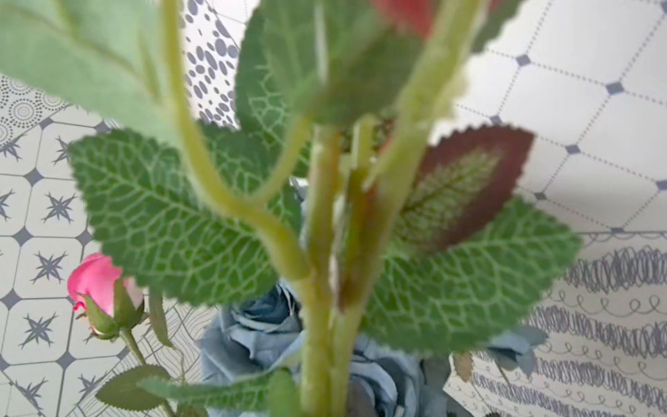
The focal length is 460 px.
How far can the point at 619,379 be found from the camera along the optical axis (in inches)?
14.54

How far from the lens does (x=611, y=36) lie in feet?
0.683

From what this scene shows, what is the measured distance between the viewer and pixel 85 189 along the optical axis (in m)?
0.076

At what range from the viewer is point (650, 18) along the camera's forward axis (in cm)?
19.4

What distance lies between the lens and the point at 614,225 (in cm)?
27.7

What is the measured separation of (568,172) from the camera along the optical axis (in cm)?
27.3

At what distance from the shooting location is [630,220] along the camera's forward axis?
0.268 meters

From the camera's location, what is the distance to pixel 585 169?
265mm
